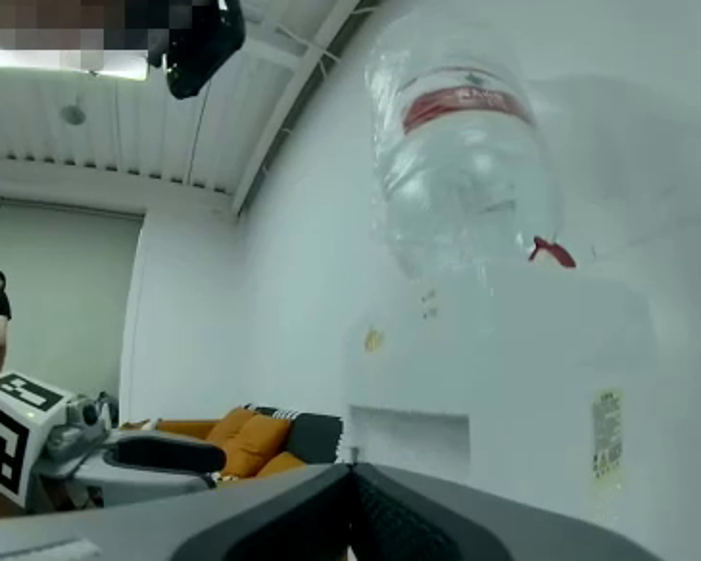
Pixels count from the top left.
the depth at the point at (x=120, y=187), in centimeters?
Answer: 261.8
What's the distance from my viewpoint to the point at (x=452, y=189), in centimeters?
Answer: 31.6
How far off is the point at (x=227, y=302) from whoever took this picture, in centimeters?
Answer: 281.6
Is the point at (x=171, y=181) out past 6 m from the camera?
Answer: No.
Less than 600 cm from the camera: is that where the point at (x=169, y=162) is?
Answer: Yes.
